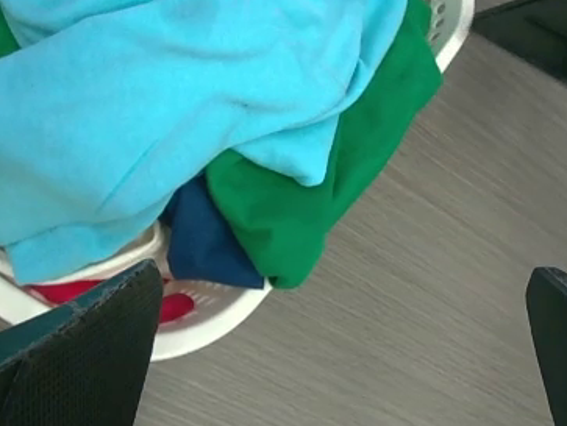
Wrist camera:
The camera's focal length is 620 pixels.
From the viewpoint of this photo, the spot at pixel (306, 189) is twenty-nine centimetres away.
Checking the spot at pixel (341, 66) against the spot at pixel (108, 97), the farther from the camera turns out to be the spot at pixel (341, 66).
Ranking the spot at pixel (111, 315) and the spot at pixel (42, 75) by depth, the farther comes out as the spot at pixel (42, 75).
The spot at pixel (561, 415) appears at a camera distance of twelve centimetres.
